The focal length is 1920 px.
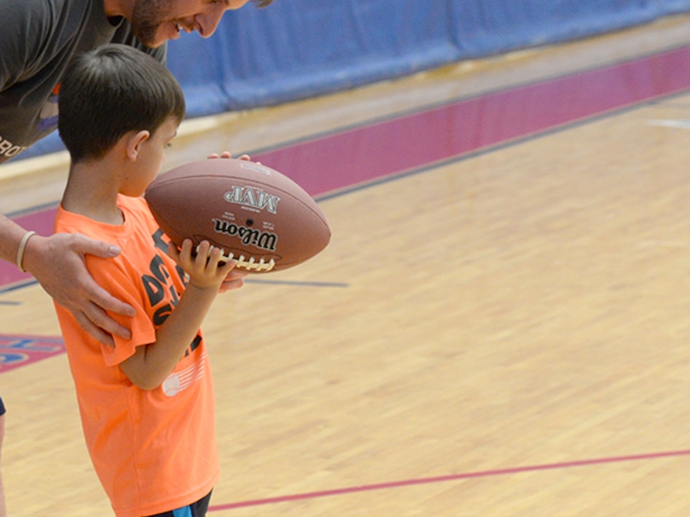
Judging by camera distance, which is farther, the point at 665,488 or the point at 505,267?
the point at 505,267

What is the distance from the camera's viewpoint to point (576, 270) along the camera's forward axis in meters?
7.41

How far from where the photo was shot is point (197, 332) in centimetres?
296

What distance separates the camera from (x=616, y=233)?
8.07 metres

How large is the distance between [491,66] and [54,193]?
506cm

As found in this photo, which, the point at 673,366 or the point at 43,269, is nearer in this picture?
the point at 43,269

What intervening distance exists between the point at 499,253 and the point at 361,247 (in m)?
0.58

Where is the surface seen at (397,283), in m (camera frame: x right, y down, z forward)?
(0.20, 0.09, 7.29)

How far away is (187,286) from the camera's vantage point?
9.58 feet

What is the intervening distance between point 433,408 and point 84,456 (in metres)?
1.05

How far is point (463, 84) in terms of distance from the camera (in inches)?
506

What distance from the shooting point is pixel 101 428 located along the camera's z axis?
9.79 feet

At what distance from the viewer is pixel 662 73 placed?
43.2ft

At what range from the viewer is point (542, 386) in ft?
19.1

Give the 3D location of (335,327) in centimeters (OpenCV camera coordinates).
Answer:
(-3, 24, 668)

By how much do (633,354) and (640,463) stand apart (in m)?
1.17

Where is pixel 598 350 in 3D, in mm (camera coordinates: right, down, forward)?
(815, 297, 6225)

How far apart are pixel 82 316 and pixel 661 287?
449 cm

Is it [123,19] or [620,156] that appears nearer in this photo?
[123,19]

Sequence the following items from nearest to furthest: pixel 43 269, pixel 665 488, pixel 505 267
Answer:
1. pixel 43 269
2. pixel 665 488
3. pixel 505 267

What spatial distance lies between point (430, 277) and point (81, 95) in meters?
4.54

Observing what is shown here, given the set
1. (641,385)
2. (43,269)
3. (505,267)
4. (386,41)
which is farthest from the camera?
(386,41)

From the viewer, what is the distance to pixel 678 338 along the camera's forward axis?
6339mm
